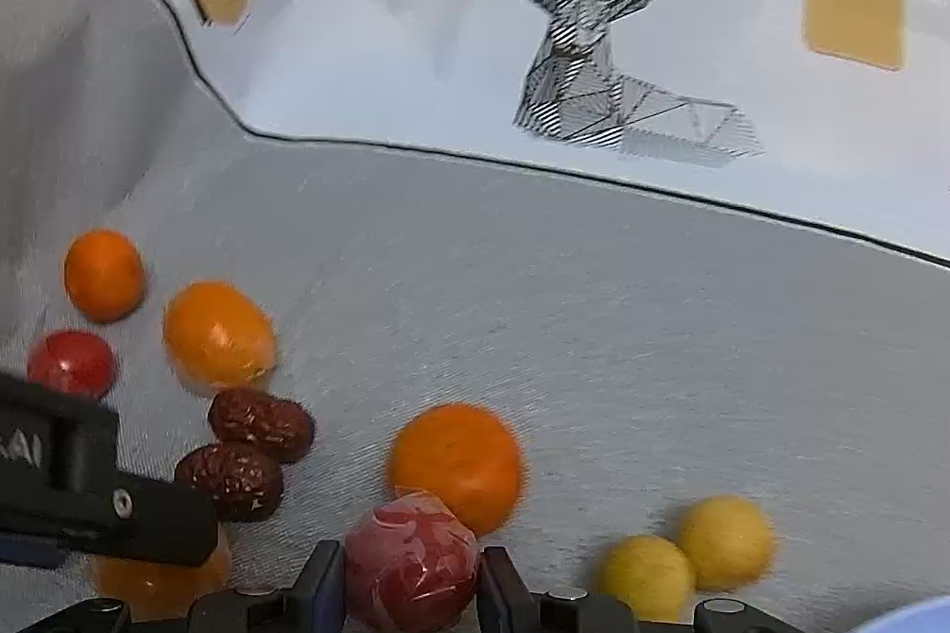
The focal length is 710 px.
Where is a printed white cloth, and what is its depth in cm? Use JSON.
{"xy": [704, 0], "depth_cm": 32.5}
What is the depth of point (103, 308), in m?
0.266
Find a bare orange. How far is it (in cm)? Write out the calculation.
Location: (456, 468)
Edges: (401, 428), (524, 494)
Apparent span = sqrt((524 - 401)^2 + (494 - 428)^2) = 140 px
True span ≈ 3.8 cm
Depth = focal length * true span / apparent span = 710 * 3.8 / 140 = 19.3 cm
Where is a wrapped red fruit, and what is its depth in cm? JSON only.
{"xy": [411, 567], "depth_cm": 13.0}
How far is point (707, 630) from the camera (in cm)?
8.4
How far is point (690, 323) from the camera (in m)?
0.246
